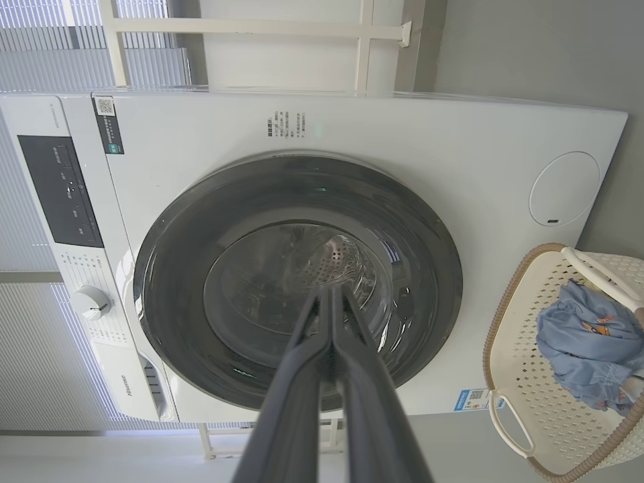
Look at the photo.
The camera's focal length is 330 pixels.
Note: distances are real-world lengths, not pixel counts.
the spot at 569,92 to the spot at 472,278 dist: 14 inches
camera range gap the spot at 217,54 over the spot at 269,322: 21 inches
closer: the spot at 580,174 or the spot at 141,123: the spot at 141,123
